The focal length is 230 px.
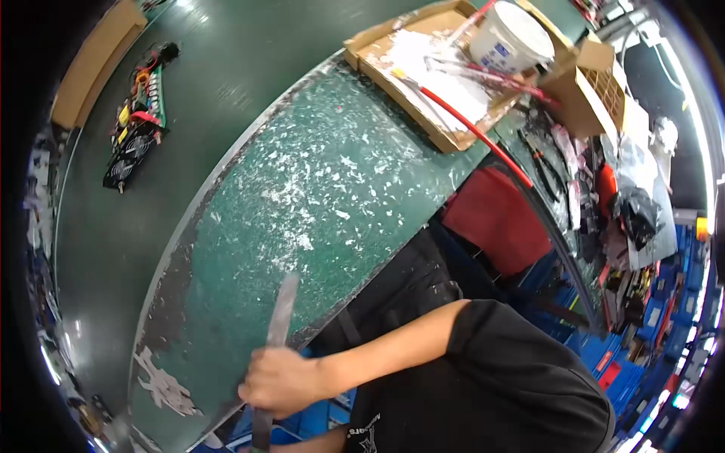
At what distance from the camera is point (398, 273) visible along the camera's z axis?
0.502m

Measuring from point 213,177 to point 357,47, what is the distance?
0.989 feet

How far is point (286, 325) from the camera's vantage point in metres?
0.260

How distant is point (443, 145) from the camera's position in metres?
0.314

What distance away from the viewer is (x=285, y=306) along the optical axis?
270mm

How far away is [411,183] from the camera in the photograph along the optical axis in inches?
12.43

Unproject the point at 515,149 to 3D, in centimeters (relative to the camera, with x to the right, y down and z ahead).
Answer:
(23.6, -14.5, 33.1)

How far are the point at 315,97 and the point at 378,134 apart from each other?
4.34 inches

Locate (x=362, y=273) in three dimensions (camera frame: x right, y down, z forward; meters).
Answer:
(-0.023, 0.054, 0.316)

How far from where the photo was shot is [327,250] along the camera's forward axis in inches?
12.15

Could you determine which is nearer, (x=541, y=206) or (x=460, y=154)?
(x=460, y=154)

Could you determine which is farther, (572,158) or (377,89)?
(572,158)

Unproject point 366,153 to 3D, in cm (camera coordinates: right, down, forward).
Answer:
(-1.7, -10.9, 30.4)

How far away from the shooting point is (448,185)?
322 millimetres

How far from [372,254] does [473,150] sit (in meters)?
0.222

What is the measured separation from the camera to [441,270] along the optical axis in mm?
527

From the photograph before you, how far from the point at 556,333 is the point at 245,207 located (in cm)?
96.9

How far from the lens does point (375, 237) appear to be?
0.314 meters

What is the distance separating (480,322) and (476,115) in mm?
311

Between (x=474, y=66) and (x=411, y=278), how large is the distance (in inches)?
17.28
